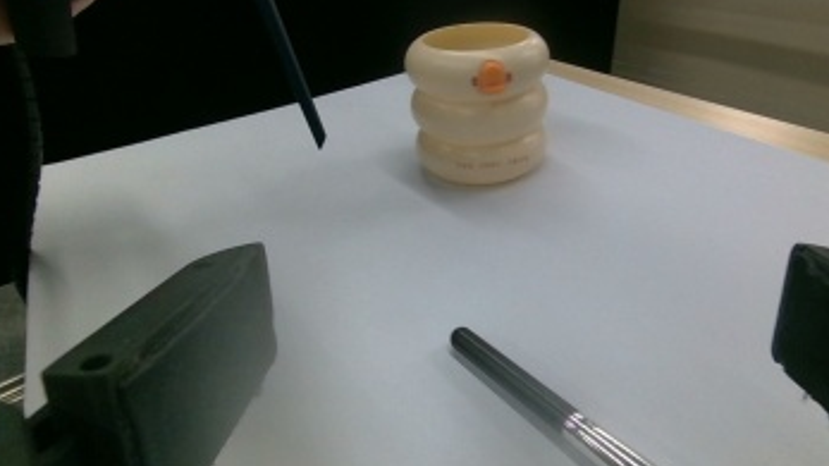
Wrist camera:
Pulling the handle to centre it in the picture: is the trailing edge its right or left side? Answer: Right.
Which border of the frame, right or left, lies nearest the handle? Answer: Right.
